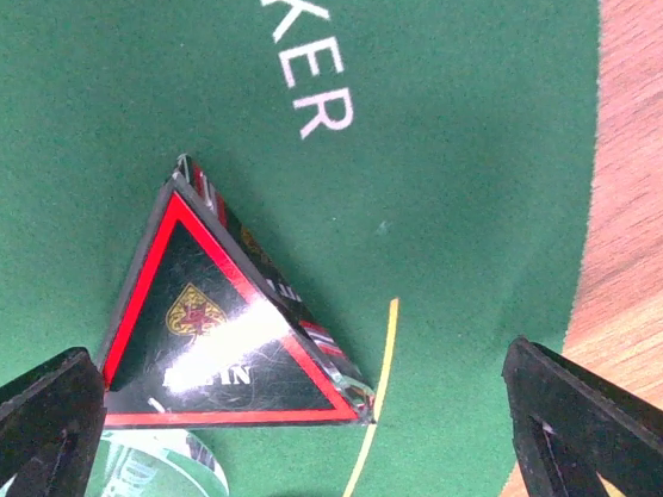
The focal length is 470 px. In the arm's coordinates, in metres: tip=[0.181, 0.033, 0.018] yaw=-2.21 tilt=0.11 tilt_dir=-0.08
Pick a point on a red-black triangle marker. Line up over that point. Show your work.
Red-black triangle marker: pixel (214, 342)
Spot straight below the gripper: (304, 373)
Error right in the image ≈ -0.018 m
Error up in the image ≈ 0.008 m
Image right, in the arm's axes = (cos(yaw), sin(yaw)) = (cos(-2.21), sin(-2.21)) = (-0.597, -0.803)
Image up, in the arm's axes = (-sin(yaw), cos(yaw)) = (0.803, -0.597)
Move = error right × image right + error up × image up = -0.018 × (-0.597, -0.803) + 0.008 × (0.803, -0.597) = (0.017, 0.010) m
Target = tip + move = (0.181, 0.033) + (0.017, 0.010) = (0.198, 0.043) m
Distance to move = √(0.017² + 0.010²) = 0.01972 m
Lined up before the move (within 0.02 m)? 0.01972 < 0.02, so yes
